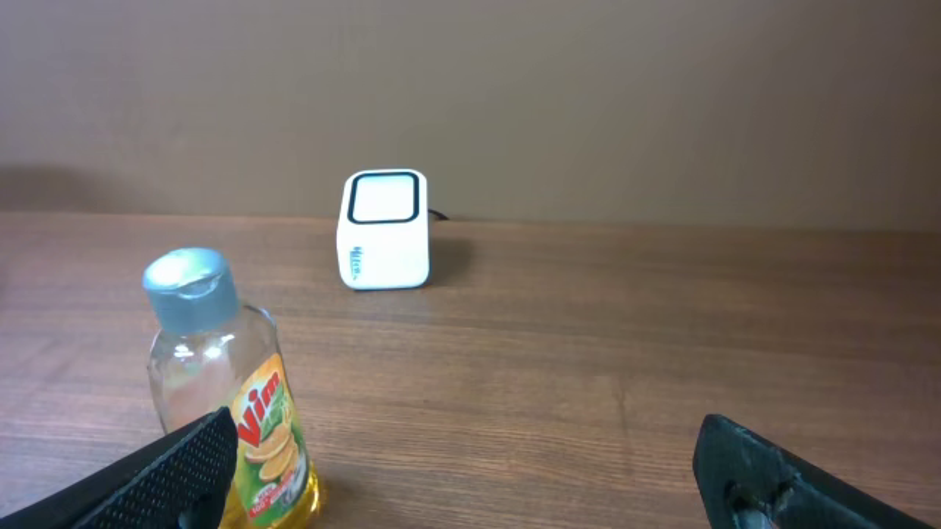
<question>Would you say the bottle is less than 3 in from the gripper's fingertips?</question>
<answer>No</answer>
